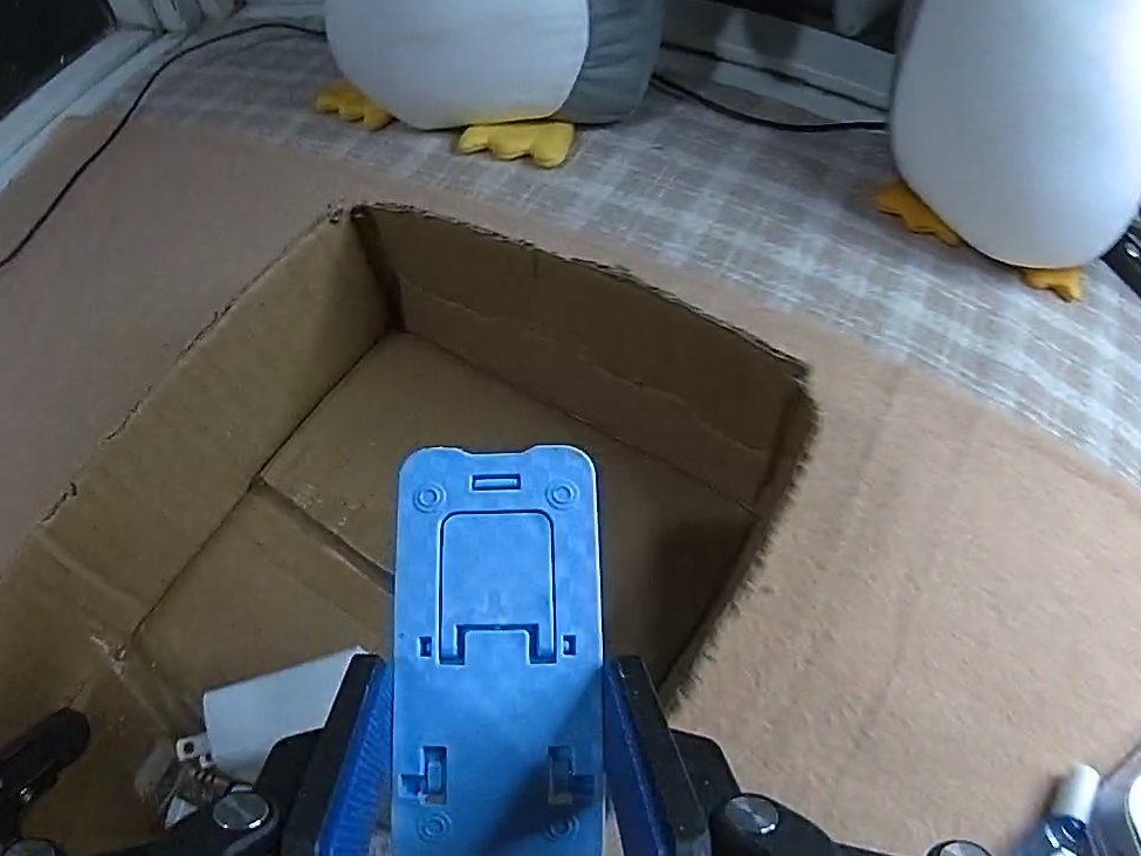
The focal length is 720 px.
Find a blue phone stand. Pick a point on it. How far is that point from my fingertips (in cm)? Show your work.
Where the fingertips would meet: pixel (500, 688), depth ≈ 12.9 cm
Blue phone stand: pixel (497, 650), depth ≈ 12.0 cm
Ahead = object depth − fingertip depth = 12.0 − 12.9 = -0.9 cm
Right of the fingertips ≈ -0.1 cm
Down from the fingertips ≈ -0.9 cm
Straight-line distance = √(ahead² + right² + down²) = √((-0.9)² + (-0.1)² + (-0.9)²) = 1.3 cm
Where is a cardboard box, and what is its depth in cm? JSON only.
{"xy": [164, 474], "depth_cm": 21.7}
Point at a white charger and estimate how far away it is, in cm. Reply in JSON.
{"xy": [269, 703], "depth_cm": 17.6}
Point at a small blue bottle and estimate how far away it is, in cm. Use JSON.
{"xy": [1059, 831], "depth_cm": 14.5}
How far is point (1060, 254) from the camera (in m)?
0.224
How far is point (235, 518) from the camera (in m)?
0.246
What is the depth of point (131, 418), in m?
0.198
